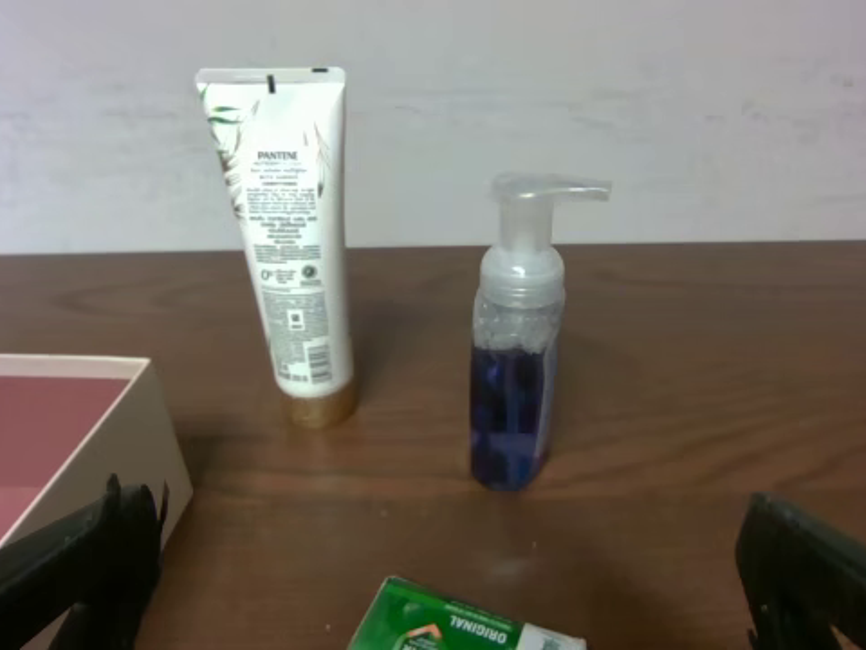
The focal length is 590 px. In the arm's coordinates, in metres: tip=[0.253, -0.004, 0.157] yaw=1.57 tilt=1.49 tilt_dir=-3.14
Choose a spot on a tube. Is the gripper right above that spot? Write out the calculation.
Tube: at (275, 109)
Spot straight below the gripper: below the picture
Error right in the picture ≈ -0.085 m
Error up in the picture ≈ 0.238 m
Picture right, in the arm's axes = (cos(yaw), sin(yaw)) = (cos(1.57), sin(1.57)) = (0.001, 1.000)
Picture up, in the arm's axes = (-sin(yaw), cos(yaw)) = (-1.000, 0.001)
Move = error right × picture right + error up × picture up = -0.085 × (0.001, 1.000) + 0.238 × (-1.000, 0.001) = (-0.238, -0.085) m
Target = tip + move = (0.253, -0.004) + (-0.238, -0.085) = (0.015, -0.089) m
Length of the move = √((-0.238)² + (-0.085)²) = 0.253 m
Lined up (within 0.02 m)? 0.253 ≥ 0.02, so no
